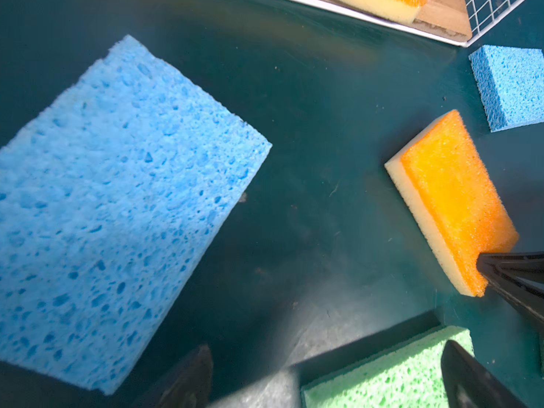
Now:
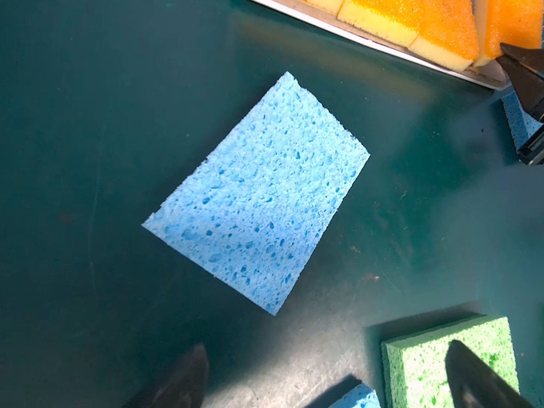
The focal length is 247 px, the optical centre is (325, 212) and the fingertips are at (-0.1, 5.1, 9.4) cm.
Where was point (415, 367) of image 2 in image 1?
out of view
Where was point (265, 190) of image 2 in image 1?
[88, 215]
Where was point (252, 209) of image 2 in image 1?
[65, 246]
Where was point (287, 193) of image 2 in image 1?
[129, 214]
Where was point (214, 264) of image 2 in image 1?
out of view
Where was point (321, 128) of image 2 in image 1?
[188, 115]
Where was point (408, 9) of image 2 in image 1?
out of view
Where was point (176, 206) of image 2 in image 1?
out of view
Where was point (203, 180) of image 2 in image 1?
out of view
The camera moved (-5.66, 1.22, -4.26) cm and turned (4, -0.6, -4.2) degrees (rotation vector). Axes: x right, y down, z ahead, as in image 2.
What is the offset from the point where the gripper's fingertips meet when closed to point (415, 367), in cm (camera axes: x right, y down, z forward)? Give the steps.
Match in image 1: out of view, so can't triangulate
Estimated depth ≈ 15.5 cm
Right of the camera ≈ 5.6 cm
Down from the camera ≈ 9.0 cm
From the fingertips = (right, down, depth) − fingertips = (5.6, 9.0, 15.5) − (-0.1, 5.1, 9.4) = (5.7, 3.9, 6.1) cm
Is that point where the fingertips would close? no
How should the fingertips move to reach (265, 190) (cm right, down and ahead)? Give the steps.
Match in image 1: (88, 215)
Lens distortion: small
Without the rotation = (88, 215) rotated by (-4, 0.6, 4.2) degrees = (93, 215)
Parallax in x = 93 − 265 = -172 px
Pixels from centre = 93 − 325 = -232 px
Depth = (focal length × move right − pixels from centre × move ahead) ÷ parallax = (247 × (-5.66) − (-232) × (-4.26)) ÷ (-172) = (-1398.02 − 988.32) ÷ (-172) = -2386.34 ÷ (-172) = 13.9 cm
Right of the camera = (x − centre x) × depth ÷ focal length = (265 − 325) × 13.9 ÷ 247 = -3.4 cm
Down from the camera = (y − centre y) × depth ÷ focal length = (190 − 212) × 13.9 ÷ 247 = -1.2 cm
From the fingertips = (right, down, depth) − fingertips = (-3.4, -1.2, 13.9) − (-0.1, 5.1, 9.4) = (-3.3, -6.3, 4.5) cm
Is that point where the fingertips would close? no
